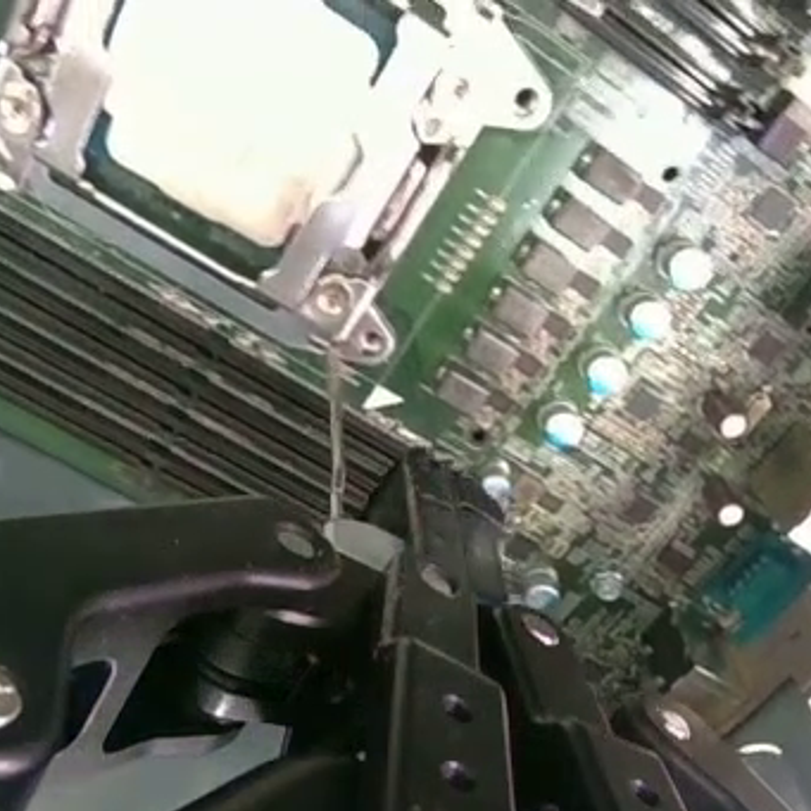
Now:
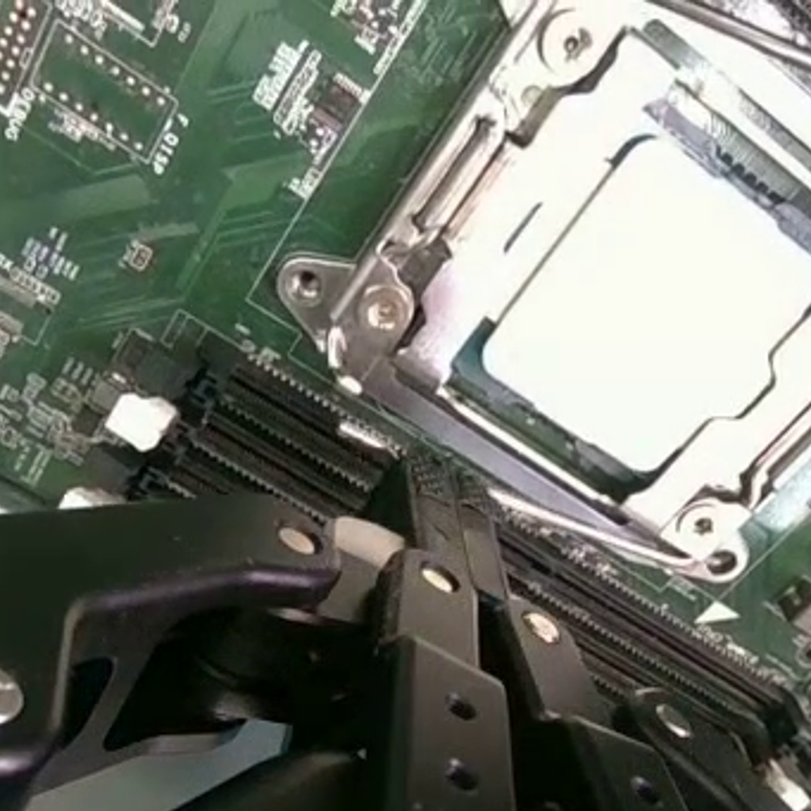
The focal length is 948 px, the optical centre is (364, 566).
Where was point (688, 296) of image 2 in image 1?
[264, 76]
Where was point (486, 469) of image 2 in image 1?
[144, 261]
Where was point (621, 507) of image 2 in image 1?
[262, 288]
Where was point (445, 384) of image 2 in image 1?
[84, 175]
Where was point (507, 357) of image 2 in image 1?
[132, 148]
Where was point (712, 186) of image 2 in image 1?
out of view
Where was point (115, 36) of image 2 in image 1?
out of view
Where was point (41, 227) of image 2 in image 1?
out of view
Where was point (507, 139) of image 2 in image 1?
out of view
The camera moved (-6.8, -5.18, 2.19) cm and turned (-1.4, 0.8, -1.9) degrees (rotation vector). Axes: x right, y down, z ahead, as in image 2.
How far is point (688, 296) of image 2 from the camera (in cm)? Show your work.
Match in image 1: (264, 76)
Lens distortion: small
Corrected for the turn = (264, 76) rotated by (1.4, -0.8, 1.9) degrees = (266, 42)
Disparity in x = 266 − 688 = -422 px
Pixels from centre = 266 − 364 = -98 px
Depth = (focal length × move right − pixels from centre × move ahead) ÷ disparity = (948 × (-6.8) − (-98) × 2.19) ÷ (-422) = (-6446.4 − (-214.62)) ÷ (-422) = -6231.78 ÷ (-422) = 14.8 cm
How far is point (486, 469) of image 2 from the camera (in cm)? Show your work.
Match in image 1: (144, 261)
Lens distortion: small
Corrected for the turn = (144, 261) rotated by (1.4, -0.8, 1.9) degrees = (139, 227)
Disparity in x = 139 − 486 = -347 px
Pixels from centre = 139 − 364 = -225 px
Depth = (focal length × move right − pixels from centre × move ahead) ÷ disparity = (948 × (-6.8) − (-225) × 2.19) ÷ (-347) = (-6446.4 − (-492.75)) ÷ (-347) = -5953.65 ÷ (-347) = 17.2 cm
